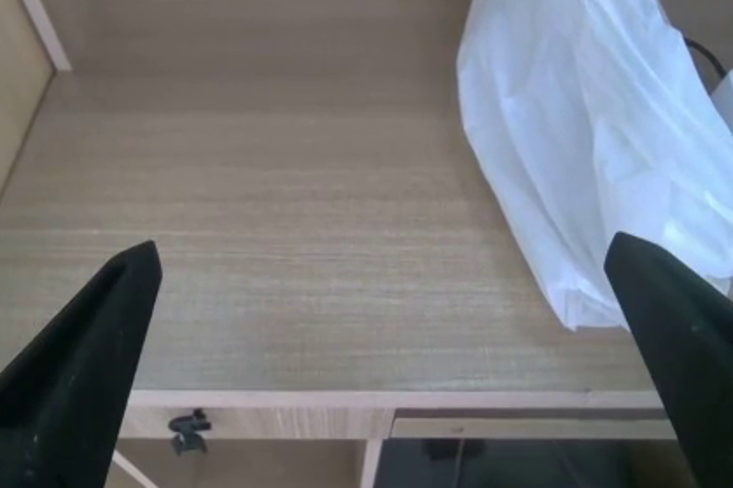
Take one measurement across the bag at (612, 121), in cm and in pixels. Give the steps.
Actual size ≈ 13.9 cm
Edges: (488, 184), (698, 79)
Size in the image = sqrt((698 - 488)^2 + (184 - 79)^2) = 235 px
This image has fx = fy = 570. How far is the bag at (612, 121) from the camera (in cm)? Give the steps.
Distance from the camera = focal length * actual size / size in the image = 570 * 13.9 / 235 = 33.7 cm
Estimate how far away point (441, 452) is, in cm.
101.8
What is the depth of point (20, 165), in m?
0.458
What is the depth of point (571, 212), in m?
0.360
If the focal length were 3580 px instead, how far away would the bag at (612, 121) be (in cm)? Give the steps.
Distance from the camera = focal length * actual size / size in the image = 3580 * 13.9 / 235 = 211.8 cm
